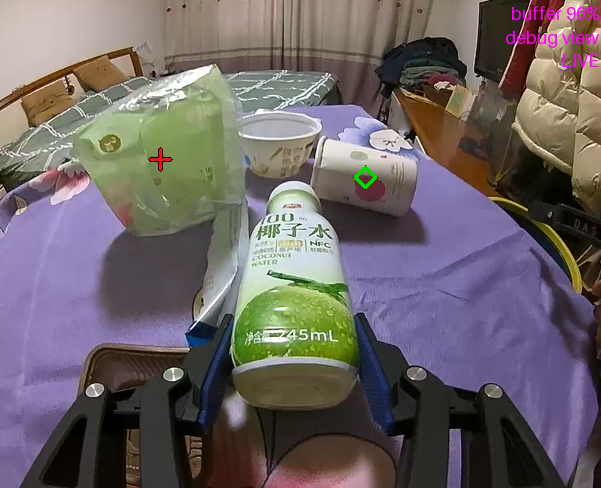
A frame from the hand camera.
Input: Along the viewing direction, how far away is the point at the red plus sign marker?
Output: 7.2 inches
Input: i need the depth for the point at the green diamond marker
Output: 8.1 inches
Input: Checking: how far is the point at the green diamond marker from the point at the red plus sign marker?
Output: 6.3 inches
